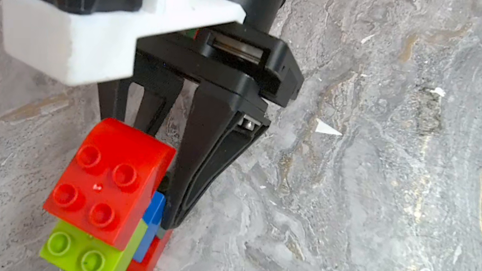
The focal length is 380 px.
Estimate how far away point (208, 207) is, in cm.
24.3
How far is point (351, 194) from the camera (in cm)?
25.0
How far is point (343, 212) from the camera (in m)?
0.245
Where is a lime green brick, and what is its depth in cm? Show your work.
Location: (80, 253)
Edges: (57, 222), (130, 260)
Apparent span = √((130 - 57)² + (260 - 222)²) = 82 px
Physical span ≈ 3.2 cm
Depth = focal length × physical span / apparent span = 380 × 3.2 / 82 = 14.8 cm
